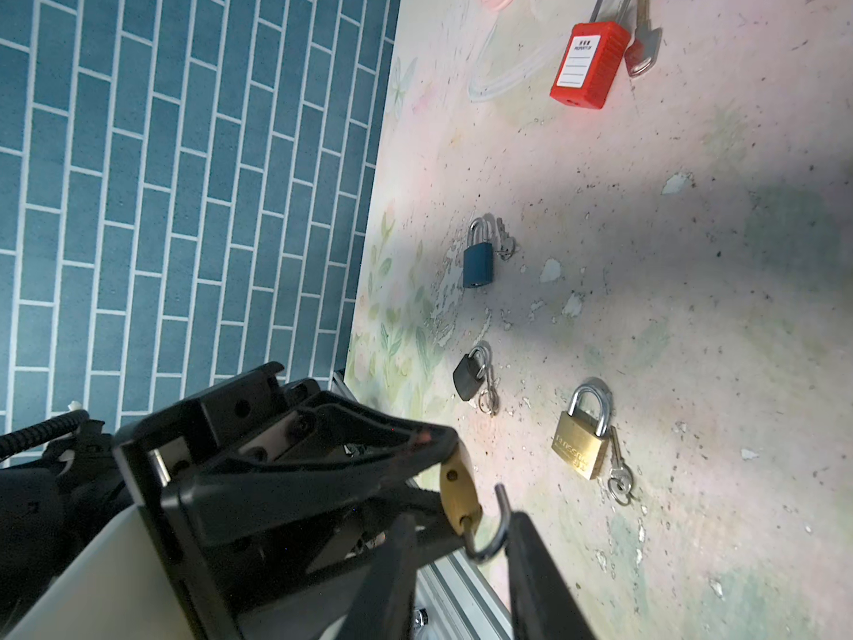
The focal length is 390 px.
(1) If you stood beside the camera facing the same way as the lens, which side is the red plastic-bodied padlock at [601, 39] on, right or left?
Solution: right
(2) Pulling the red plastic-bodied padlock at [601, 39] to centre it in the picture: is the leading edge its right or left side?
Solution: left
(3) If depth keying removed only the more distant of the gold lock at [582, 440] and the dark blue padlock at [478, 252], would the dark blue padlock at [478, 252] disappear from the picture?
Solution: yes
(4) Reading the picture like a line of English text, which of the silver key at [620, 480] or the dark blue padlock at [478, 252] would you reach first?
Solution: the dark blue padlock
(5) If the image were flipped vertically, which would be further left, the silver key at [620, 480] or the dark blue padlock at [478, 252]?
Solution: the dark blue padlock
